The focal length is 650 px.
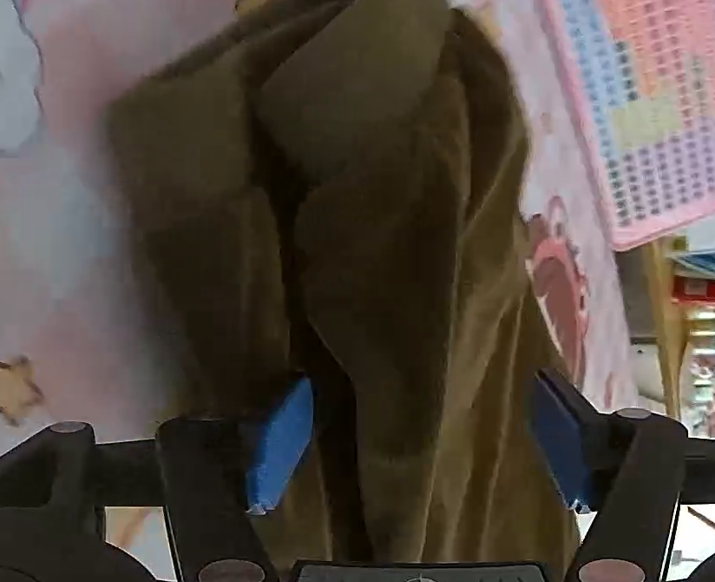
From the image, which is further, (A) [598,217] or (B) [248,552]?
(A) [598,217]

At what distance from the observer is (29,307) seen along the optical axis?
0.432 ft

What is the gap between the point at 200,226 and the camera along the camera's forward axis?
0.155 m

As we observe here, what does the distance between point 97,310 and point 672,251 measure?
2.071 feet

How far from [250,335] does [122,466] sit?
0.061m

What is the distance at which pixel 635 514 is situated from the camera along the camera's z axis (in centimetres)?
7.1

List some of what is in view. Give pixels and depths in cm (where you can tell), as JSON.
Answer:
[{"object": "brown garment", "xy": [388, 239]}, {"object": "pink toy keyboard", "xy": [674, 65], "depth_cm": 45.2}]

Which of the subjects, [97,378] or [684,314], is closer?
[97,378]

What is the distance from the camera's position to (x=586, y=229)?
1.527 feet

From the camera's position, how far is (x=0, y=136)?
0.414 feet

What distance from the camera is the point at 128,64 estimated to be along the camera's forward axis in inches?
6.08

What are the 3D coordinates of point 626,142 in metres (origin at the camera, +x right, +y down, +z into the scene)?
(0.225, -0.123, 0.501)

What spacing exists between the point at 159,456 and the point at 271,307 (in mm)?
66

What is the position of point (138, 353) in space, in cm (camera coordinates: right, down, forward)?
(-5.5, 1.6, 15.6)

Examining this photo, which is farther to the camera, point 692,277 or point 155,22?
point 692,277

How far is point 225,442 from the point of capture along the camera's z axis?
9.9cm

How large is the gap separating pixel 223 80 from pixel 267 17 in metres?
0.041

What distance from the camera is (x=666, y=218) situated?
0.556 metres
